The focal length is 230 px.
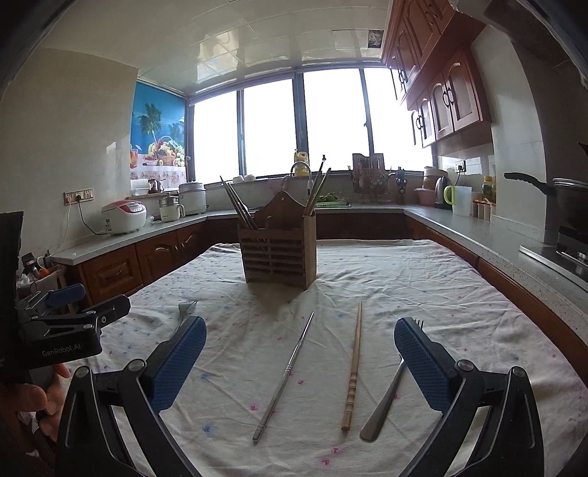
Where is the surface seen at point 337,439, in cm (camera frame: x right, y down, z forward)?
(3.1, 15.2, 13.4)

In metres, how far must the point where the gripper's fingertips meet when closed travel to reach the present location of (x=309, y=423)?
0.114

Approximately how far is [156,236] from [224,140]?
5.094ft

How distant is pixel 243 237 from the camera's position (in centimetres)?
45.0

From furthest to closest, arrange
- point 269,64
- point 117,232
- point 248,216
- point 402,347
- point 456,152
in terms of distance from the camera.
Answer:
point 269,64, point 456,152, point 117,232, point 248,216, point 402,347

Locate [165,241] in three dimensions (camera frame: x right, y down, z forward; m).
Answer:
(-0.818, -0.061, 1.221)

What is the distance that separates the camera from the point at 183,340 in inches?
3.24

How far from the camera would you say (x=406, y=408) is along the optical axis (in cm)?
15.1

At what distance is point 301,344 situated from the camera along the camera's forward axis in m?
0.267

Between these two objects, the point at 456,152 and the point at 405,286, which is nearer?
the point at 405,286

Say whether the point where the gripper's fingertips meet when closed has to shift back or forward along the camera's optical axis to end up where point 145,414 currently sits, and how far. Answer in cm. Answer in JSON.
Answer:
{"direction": "back", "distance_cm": 8.9}

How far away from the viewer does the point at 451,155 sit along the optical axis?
145.4 cm

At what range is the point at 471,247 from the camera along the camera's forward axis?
484mm

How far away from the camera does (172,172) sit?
2.011m

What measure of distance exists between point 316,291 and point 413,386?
0.257 m

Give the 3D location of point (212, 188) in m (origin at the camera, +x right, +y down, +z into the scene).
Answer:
(-0.897, -0.662, 2.178)

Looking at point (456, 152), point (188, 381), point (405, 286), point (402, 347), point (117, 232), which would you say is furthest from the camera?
point (456, 152)

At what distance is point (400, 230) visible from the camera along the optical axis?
4.396ft

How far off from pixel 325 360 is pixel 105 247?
1101 mm

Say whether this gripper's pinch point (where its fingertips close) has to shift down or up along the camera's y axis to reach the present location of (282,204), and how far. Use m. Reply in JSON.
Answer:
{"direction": "up", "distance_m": 0.135}

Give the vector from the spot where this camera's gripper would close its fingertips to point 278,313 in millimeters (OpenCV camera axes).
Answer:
(-34, 60, 214)

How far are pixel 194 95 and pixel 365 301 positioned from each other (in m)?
2.944

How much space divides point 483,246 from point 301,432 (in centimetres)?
56.2

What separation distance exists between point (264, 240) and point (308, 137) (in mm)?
1926

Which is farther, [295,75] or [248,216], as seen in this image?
[295,75]

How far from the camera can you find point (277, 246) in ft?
1.395

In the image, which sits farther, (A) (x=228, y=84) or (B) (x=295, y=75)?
(A) (x=228, y=84)
